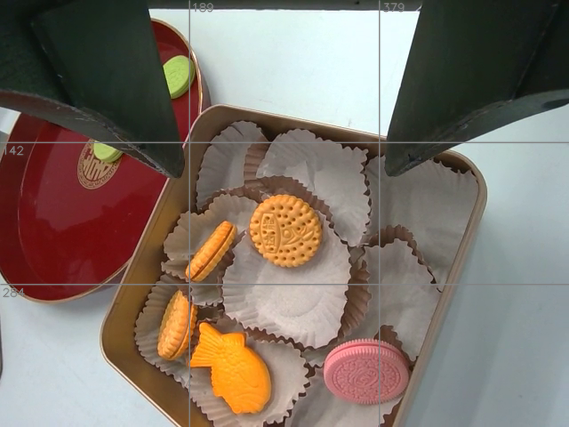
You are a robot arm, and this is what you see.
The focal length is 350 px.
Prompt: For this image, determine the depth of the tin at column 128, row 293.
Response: 23.6 cm

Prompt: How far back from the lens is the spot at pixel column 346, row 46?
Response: 27.3 cm

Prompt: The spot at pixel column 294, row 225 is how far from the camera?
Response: 22.1 cm

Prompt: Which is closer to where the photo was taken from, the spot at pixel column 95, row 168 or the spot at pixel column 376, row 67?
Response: the spot at pixel column 376, row 67

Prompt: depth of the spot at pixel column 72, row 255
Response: 34.2 cm

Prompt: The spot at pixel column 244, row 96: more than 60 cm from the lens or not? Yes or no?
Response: no

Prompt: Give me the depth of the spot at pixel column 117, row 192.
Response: 33.8 cm

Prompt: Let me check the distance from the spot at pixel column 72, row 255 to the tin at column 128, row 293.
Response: 14.9 cm

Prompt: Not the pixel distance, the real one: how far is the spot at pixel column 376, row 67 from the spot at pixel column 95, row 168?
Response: 29.5 cm

